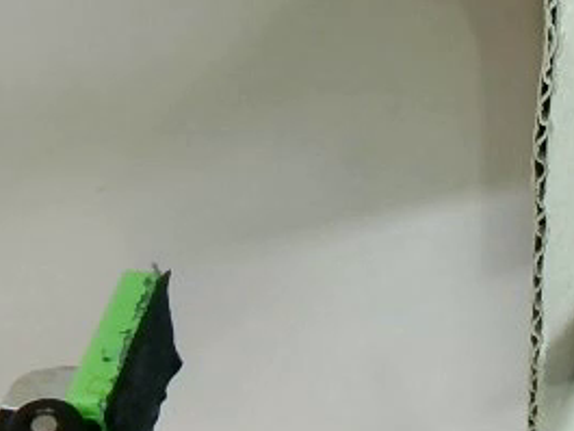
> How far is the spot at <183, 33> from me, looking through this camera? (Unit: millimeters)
267mm
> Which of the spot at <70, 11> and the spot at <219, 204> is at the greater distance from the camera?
the spot at <219, 204>
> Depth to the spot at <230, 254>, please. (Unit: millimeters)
313mm
